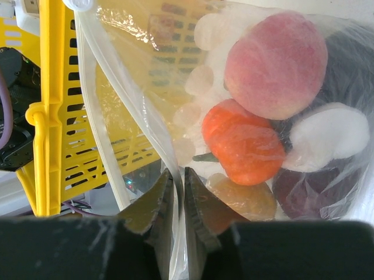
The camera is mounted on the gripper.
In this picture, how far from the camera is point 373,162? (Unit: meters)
Point 373,162 sits about 0.246 m away.
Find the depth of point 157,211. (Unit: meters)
0.083 m from the camera.
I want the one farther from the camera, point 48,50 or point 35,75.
Probably point 35,75.
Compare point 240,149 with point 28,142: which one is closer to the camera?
It's point 240,149.
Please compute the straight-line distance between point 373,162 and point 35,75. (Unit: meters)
Around 0.358 m.
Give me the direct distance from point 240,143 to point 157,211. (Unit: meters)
Around 0.139 m, point to point.
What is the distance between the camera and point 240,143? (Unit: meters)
It's roughly 0.210 m from the lens.
